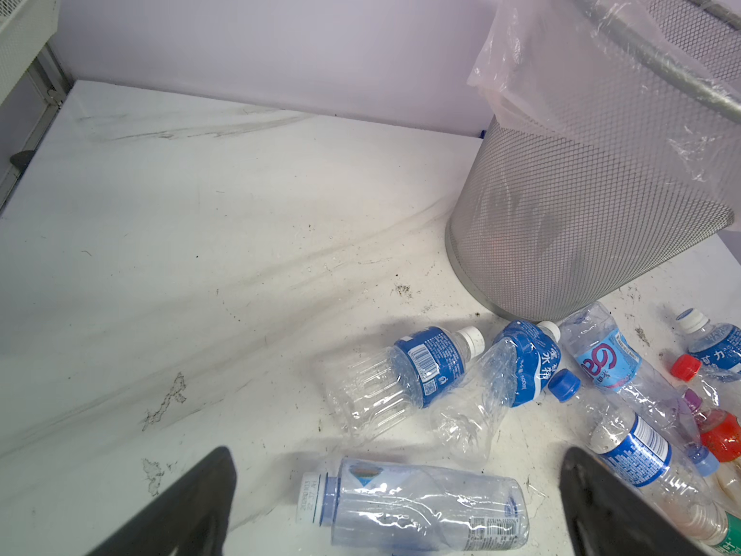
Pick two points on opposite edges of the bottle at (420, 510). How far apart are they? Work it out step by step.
Physical size ≈ 18.4 cm
Endpoints: (298, 498), (528, 521)
Apparent size = √((528 − 298)² + (521 − 498)²) = 231 px
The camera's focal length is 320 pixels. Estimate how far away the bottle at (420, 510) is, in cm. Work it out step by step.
Distance = focal length × physical size / apparent size = 320 × 18.4 / 231 = 25.5 cm
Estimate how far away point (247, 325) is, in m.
0.33
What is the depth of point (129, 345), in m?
0.30
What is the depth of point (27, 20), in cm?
22.3
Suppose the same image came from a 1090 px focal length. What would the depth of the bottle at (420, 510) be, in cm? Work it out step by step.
Distance = focal length × physical size / apparent size = 1090 × 18.4 / 231 = 86.8 cm
